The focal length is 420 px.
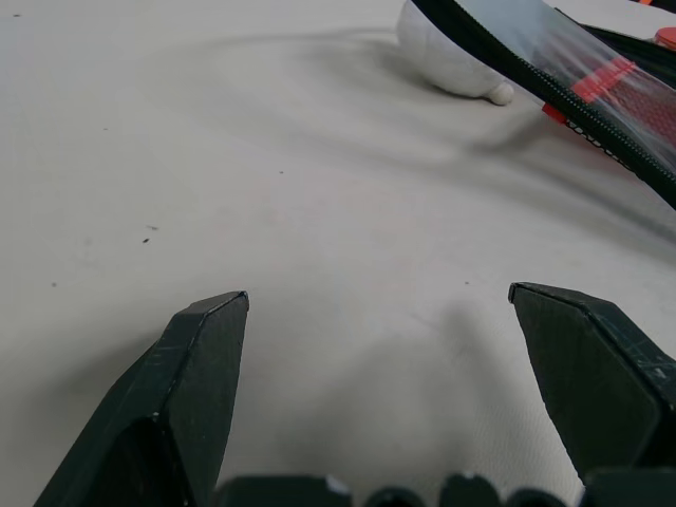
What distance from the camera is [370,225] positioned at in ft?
0.517

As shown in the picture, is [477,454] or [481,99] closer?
[477,454]

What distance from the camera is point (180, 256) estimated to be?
136 millimetres

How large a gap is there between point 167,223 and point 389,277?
0.259 feet

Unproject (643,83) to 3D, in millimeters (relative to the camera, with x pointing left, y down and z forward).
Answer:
(-145, -81, 195)

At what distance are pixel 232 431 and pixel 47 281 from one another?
0.244 feet

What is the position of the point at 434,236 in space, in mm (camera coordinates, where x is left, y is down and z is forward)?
(-36, -7, 157)

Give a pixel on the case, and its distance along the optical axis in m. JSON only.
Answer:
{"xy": [590, 74], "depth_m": 0.175}

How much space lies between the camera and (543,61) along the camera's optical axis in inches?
6.37

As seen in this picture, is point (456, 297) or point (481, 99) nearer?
point (456, 297)

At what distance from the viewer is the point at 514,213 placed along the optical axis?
17.1 centimetres

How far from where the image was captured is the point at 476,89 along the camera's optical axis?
23.4 centimetres

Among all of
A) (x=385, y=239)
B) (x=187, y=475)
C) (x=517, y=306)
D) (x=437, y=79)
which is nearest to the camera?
(x=187, y=475)

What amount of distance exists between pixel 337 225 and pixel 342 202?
0.014 metres

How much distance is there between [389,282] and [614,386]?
79mm

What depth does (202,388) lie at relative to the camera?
71 millimetres

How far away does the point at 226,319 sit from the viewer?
0.087 metres

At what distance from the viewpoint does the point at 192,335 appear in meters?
0.072
